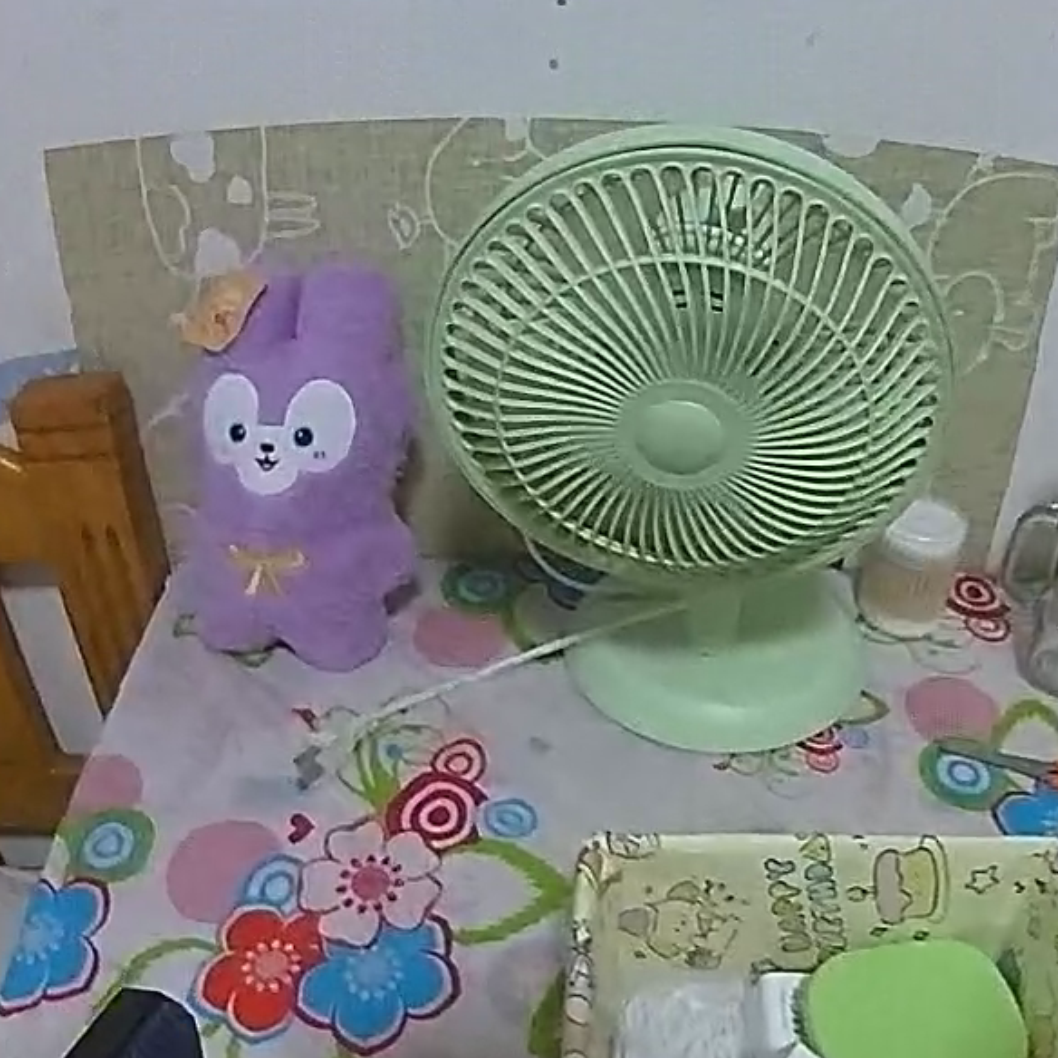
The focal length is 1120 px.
**Question:** If one sentence says the mint-green desk fan is not left of centre and another says the mint-green desk fan is not right of centre, which sentence is correct, the first or the second?
Options: the first | the second
**Answer:** the first

**Question:** Which way should the wrist shift in the image, right or left, to go from hovering above the mint-green desk fan to hovering above the purple plush rabbit?
Options: right | left
**Answer:** left

**Question:** If the camera pans steadily, which direction, right or left, makes the purple plush rabbit drop out of view soonest?
Options: right | left
**Answer:** right

